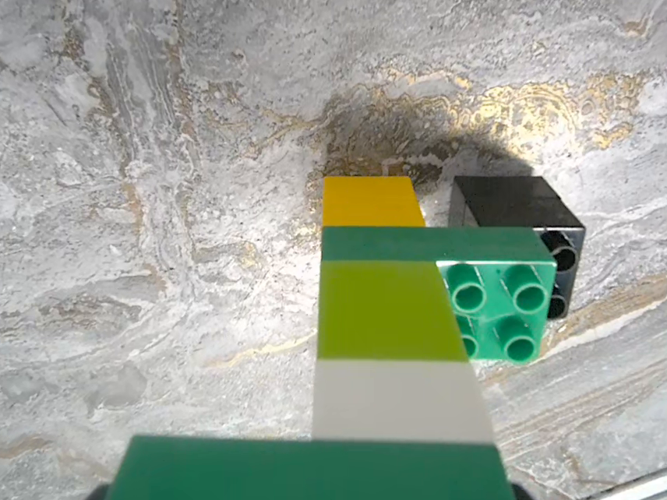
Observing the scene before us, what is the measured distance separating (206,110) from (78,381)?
0.419 feet

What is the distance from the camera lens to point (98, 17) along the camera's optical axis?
15.2 cm

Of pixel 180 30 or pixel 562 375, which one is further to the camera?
pixel 562 375

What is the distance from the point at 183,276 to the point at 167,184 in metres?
0.04

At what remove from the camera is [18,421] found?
0.757 feet

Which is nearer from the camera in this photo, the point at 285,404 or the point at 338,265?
the point at 338,265

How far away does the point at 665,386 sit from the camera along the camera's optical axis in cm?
23.7

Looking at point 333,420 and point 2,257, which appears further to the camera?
point 2,257

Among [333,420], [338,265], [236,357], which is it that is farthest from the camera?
[236,357]

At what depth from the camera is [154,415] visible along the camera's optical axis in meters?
0.23

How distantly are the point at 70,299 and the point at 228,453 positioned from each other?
5.89 inches

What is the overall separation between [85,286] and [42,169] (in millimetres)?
46

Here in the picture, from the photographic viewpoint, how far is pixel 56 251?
0.624 feet

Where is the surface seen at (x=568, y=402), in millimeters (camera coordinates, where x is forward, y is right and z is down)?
(238, 103, 62)

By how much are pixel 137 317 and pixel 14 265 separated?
0.05 metres

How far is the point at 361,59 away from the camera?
0.16 m

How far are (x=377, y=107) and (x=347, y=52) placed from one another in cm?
2.0

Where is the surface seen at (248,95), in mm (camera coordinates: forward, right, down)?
(166, -28, -47)

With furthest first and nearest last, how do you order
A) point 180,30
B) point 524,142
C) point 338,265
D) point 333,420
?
point 524,142
point 180,30
point 338,265
point 333,420

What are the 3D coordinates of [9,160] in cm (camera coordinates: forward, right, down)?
(17.3, -11.0, -2.9)

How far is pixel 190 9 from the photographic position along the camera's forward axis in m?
0.15

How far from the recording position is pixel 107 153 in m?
0.17

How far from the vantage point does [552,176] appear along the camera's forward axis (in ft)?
0.61
